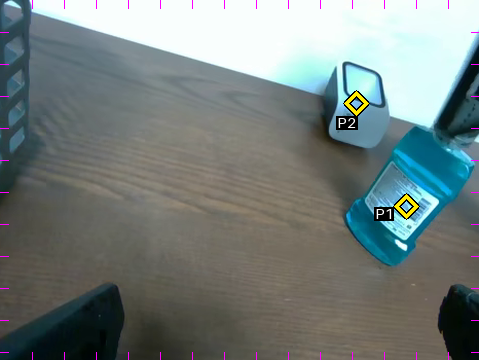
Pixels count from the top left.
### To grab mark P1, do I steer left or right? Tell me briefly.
I'm going with right.

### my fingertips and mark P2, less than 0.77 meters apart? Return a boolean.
true

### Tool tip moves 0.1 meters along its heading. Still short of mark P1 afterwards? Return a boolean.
true

